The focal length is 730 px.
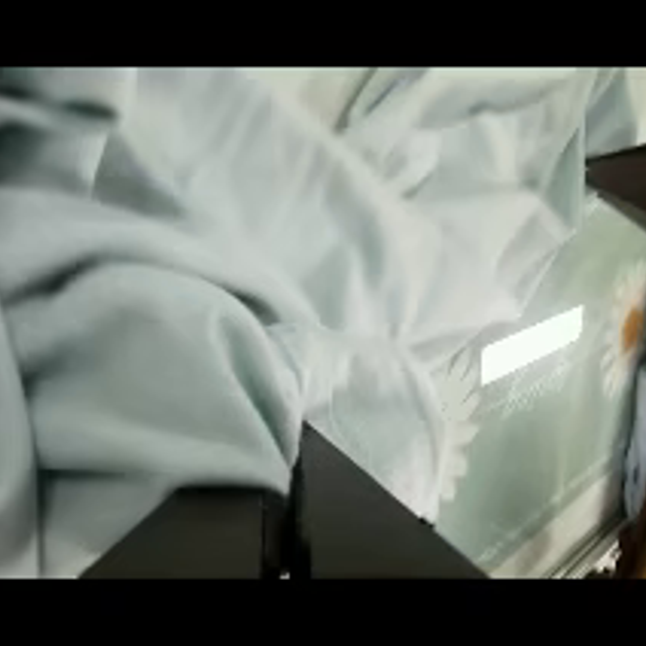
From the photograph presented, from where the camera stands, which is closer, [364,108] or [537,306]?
[364,108]

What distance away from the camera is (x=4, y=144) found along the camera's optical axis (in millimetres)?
200

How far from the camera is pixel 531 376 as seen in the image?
0.50 meters

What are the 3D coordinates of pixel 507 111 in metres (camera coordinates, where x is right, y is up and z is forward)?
(0.102, 0.117, 0.411)

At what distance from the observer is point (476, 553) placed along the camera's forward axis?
48.7 centimetres

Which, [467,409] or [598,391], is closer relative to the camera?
[467,409]

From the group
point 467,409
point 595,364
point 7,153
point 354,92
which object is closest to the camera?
point 7,153

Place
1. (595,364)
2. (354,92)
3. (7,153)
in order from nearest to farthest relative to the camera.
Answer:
(7,153)
(354,92)
(595,364)

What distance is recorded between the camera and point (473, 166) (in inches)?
15.63

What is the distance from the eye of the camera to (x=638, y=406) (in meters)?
0.67

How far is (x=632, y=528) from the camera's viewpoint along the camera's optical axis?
0.70 meters

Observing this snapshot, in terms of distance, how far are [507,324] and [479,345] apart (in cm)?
3.3

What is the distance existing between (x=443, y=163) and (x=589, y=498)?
379 mm

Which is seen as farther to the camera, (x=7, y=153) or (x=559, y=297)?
(x=559, y=297)

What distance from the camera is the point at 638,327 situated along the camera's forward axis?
2.091ft

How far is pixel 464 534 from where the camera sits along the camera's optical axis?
0.47 meters

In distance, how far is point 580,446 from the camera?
0.59m

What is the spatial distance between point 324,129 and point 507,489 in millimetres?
304

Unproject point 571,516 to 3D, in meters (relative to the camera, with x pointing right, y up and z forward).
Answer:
(0.204, -0.159, 0.606)

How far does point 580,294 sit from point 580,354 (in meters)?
0.05

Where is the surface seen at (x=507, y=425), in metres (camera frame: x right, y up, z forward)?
(0.121, -0.067, 0.484)

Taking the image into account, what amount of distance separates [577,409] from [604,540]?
0.18m

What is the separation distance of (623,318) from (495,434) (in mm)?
202
